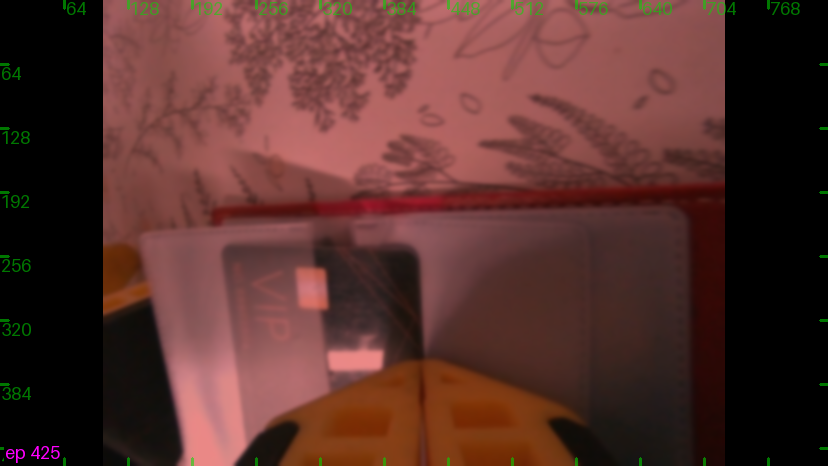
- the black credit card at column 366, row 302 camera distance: 9.6 centimetres
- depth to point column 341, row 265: 9.6 centimetres
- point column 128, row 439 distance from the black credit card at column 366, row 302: 8.6 centimetres
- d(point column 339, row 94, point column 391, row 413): 7.9 centimetres
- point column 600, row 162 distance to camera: 6.8 centimetres
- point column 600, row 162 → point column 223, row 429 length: 13.4 centimetres
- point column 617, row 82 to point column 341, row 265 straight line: 7.1 centimetres
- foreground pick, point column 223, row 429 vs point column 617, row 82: point column 617, row 82
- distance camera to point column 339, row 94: 10.2 centimetres
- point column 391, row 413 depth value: 6.8 centimetres
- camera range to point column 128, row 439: 11.1 centimetres
